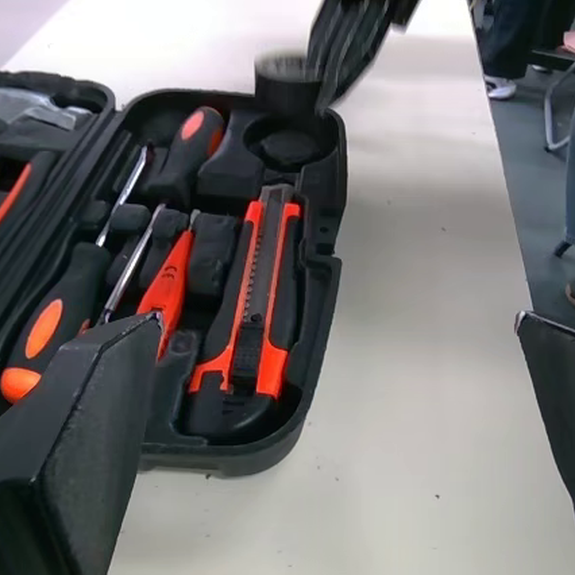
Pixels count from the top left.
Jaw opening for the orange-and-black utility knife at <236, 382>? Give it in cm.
3.4 centimetres
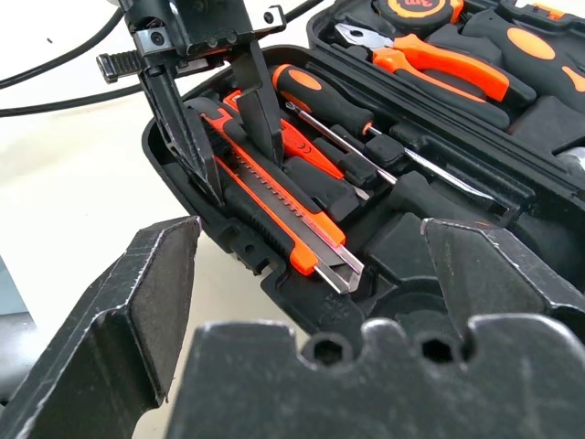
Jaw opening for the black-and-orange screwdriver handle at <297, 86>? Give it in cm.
2.3 centimetres
